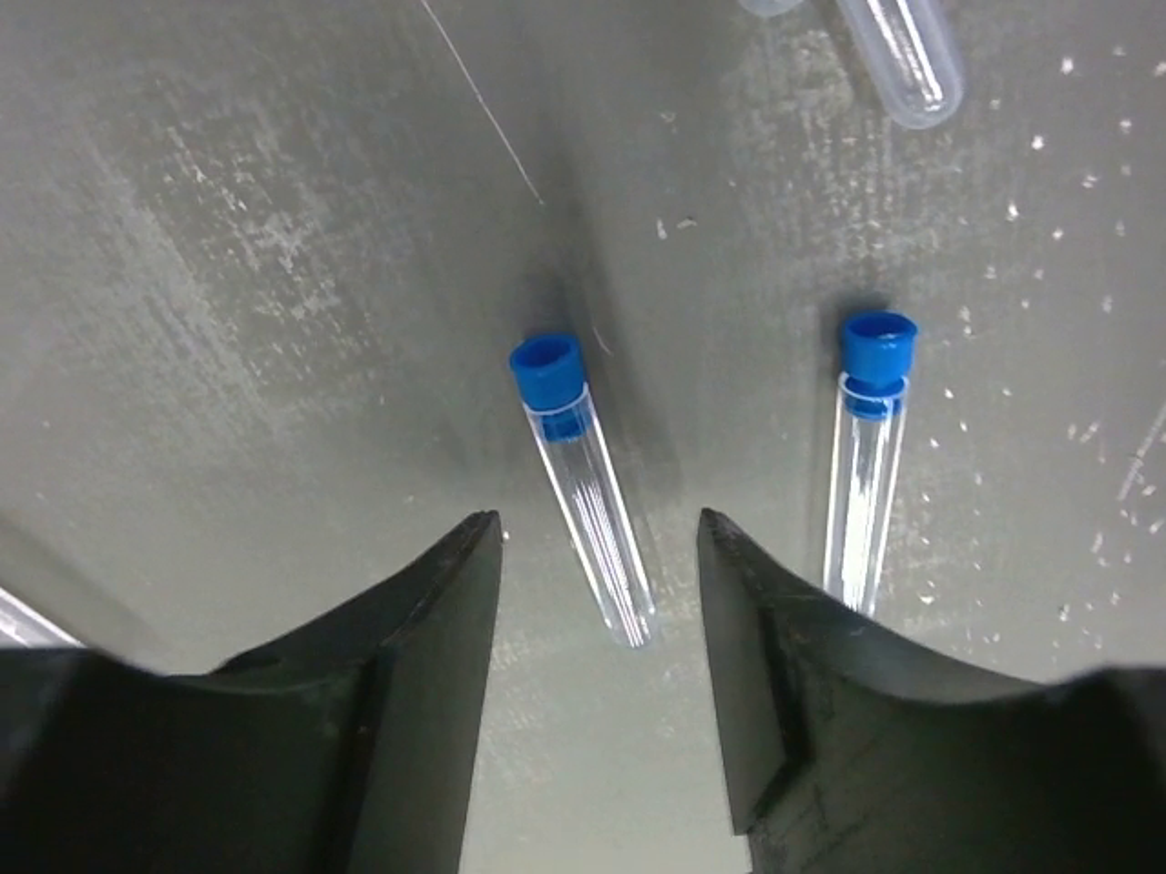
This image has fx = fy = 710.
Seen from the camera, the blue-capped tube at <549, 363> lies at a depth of 13 centimetres.
